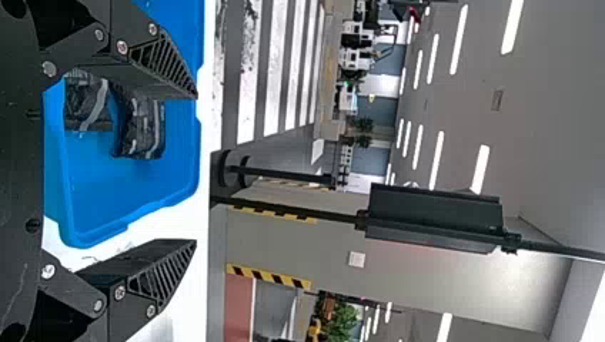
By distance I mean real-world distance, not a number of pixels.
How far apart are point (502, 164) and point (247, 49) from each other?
10.196 feet

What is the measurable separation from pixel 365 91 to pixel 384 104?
87.4 centimetres

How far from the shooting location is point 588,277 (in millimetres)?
2087

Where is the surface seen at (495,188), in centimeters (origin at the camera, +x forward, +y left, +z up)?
(365.7, -230.0, -22.7)

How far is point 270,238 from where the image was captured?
8.865 ft

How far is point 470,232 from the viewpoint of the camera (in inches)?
64.34

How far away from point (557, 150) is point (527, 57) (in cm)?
134.8

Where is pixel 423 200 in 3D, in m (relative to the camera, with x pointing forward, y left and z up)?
(1.739, -0.678, -0.172)

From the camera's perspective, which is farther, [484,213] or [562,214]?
[562,214]

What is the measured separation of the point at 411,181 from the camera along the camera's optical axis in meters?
8.34

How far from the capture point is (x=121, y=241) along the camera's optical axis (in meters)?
0.46

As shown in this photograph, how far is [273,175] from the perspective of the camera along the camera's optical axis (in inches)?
104.13

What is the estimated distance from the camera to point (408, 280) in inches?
99.62

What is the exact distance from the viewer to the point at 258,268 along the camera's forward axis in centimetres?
278.0

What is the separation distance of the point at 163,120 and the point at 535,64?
12.885 feet

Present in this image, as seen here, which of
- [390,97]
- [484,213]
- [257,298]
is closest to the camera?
[484,213]

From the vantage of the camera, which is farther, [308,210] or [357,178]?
[357,178]

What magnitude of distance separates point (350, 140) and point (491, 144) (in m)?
8.26

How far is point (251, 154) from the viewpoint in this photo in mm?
3211

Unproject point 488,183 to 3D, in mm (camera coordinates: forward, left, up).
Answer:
(3879, -2348, -169)

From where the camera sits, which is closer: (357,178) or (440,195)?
(440,195)

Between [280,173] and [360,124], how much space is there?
9.94m

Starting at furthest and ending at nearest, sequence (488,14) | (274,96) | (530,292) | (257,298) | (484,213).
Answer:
(488,14) > (257,298) > (274,96) > (530,292) > (484,213)
